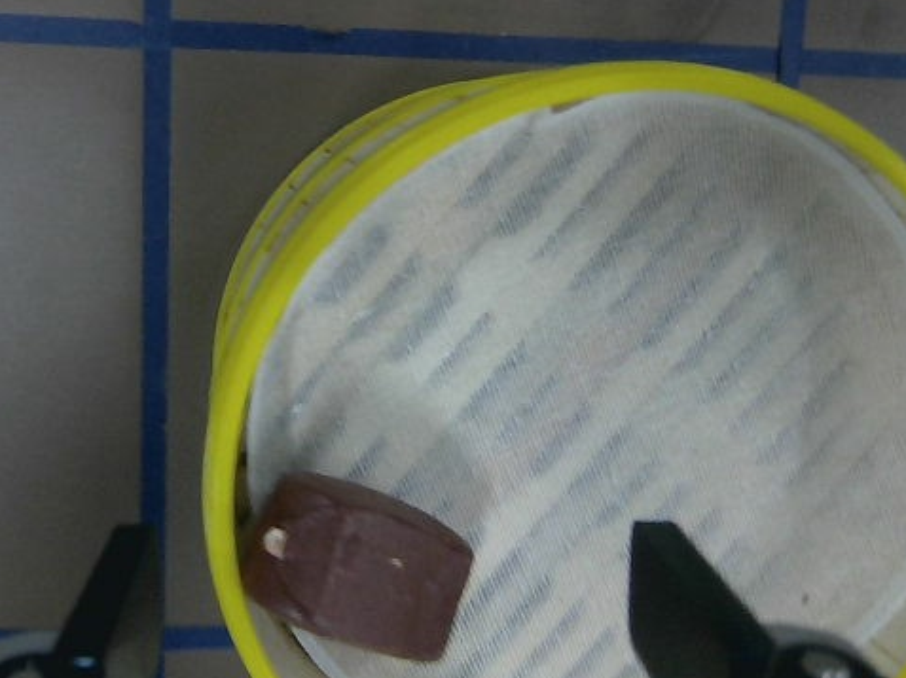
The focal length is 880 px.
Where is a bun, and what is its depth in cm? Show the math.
Position in the image: (353, 563)
Edge pixels: (245, 531), (460, 600)
Size in pixels = √((460 − 245)² + (600 − 531)²) = 226 px
Actual size ≈ 6.1 cm
Depth = focal length × actual size ÷ size in pixels = 880 × 6.1 ÷ 226 = 23.8 cm
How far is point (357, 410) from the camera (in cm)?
25.9
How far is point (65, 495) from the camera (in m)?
0.344
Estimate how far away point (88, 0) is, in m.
0.317
